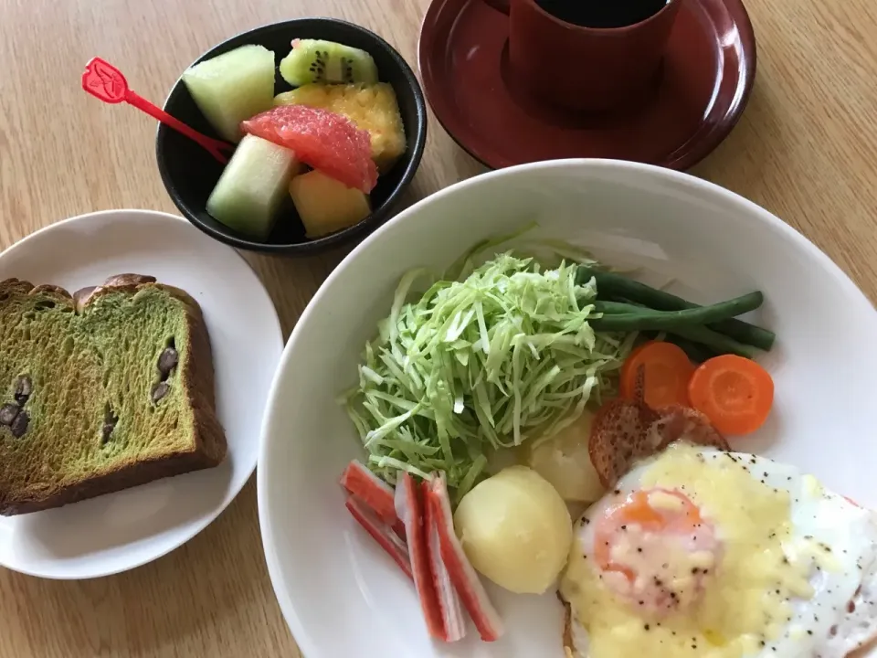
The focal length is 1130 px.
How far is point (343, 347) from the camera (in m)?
0.441
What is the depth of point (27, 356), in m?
0.460
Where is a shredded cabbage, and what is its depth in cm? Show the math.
Location: (480, 367)
Endpoints: (359, 433), (595, 296)
Span in the image = √((595 - 359)² + (433 - 296)²) = 273 px
Real span ≈ 10.3 cm
Distance = focal length × real span / span in the image = 1130 × 10.3 / 273 = 42.6 cm
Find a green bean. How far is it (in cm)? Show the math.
Location: (671, 303)
Endpoints: (578, 270), (772, 342)
Span in the image = √((772 - 578)² + (342 - 270)²) = 207 px
Real span ≈ 8.0 cm
Distance = focal length × real span / span in the image = 1130 × 8.0 / 207 = 43.7 cm
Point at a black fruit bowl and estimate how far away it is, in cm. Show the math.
Location: (205, 170)
Endpoints: (166, 188), (418, 86)
Span in the image = √((418 - 166)² + (188 - 86)²) = 272 px
Real span ≈ 10.9 cm
Distance = focal length × real span / span in the image = 1130 × 10.9 / 272 = 45.3 cm
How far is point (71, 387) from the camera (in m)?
0.455
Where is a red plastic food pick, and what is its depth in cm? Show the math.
Location: (121, 92)
Endpoints: (86, 70), (227, 156)
Span in the image = √((227 - 86)² + (156 - 70)²) = 165 px
Real span ≈ 6.5 cm
Distance = focal length × real span / span in the image = 1130 × 6.5 / 165 = 44.5 cm
